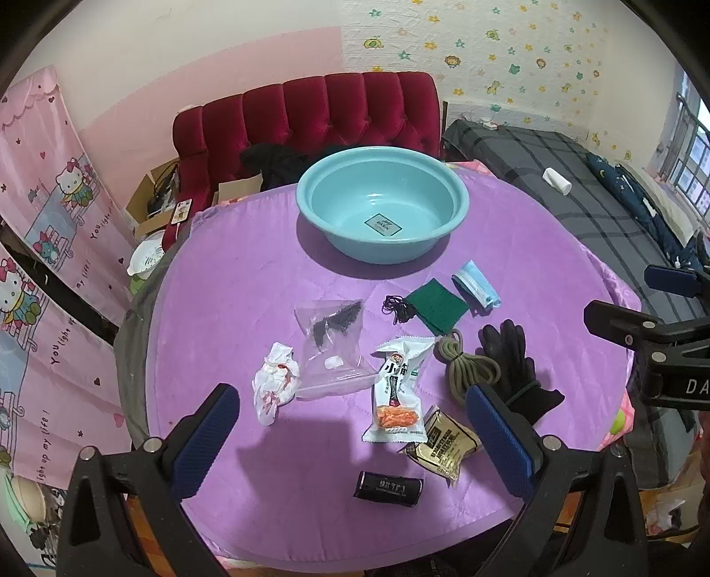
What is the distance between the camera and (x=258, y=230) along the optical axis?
485 mm

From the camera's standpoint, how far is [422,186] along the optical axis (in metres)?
0.471

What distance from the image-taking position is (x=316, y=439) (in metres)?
0.299

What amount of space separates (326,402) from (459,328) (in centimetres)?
20.8

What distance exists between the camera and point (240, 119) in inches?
35.42

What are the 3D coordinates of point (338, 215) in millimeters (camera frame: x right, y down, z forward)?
(-21, -170, 481)

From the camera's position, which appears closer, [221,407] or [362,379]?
[221,407]

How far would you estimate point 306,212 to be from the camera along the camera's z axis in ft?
1.195

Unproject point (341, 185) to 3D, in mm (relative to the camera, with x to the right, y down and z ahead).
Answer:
(-17, -229, 478)

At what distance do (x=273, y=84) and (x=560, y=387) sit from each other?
1444mm

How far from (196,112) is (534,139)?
1.835 m

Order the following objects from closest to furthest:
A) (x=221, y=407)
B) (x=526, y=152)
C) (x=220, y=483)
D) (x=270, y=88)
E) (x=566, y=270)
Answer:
1. (x=221, y=407)
2. (x=220, y=483)
3. (x=566, y=270)
4. (x=270, y=88)
5. (x=526, y=152)

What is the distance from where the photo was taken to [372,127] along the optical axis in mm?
1053

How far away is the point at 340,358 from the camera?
1.156 ft

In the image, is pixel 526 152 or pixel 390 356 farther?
pixel 526 152

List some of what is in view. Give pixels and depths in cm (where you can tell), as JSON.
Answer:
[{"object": "small black cylinder", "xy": [388, 488], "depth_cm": 24.6}, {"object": "blue face mask pack", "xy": [477, 289], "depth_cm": 35.6}, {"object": "red sofa", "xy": [311, 120], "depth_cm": 97.6}, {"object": "black hair tie", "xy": [397, 309]}, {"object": "round purple table", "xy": [231, 284], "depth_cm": 41.9}, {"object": "teal basin", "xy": [382, 209], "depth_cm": 49.7}]

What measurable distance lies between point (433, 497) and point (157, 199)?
145.3cm

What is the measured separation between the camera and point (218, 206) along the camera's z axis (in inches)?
20.44
